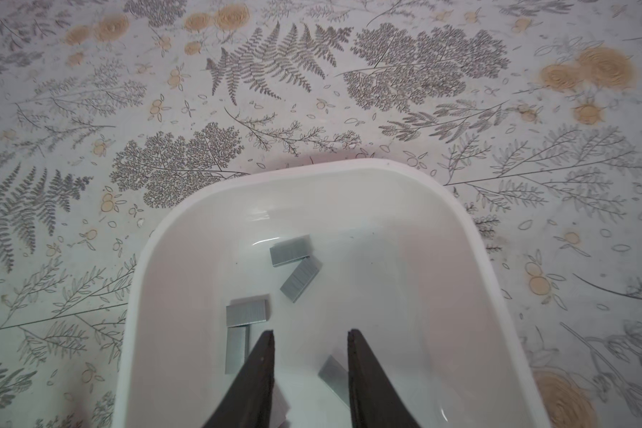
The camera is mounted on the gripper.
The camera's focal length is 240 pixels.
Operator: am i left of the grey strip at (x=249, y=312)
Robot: no
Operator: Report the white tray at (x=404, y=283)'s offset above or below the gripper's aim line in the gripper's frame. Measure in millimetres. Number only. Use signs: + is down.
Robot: 28
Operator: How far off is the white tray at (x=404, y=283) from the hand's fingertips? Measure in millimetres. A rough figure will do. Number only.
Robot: 92
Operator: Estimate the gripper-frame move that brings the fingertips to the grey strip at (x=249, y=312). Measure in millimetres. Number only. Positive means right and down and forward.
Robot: -39, 43, 52
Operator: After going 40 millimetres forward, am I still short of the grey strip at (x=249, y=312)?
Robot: yes
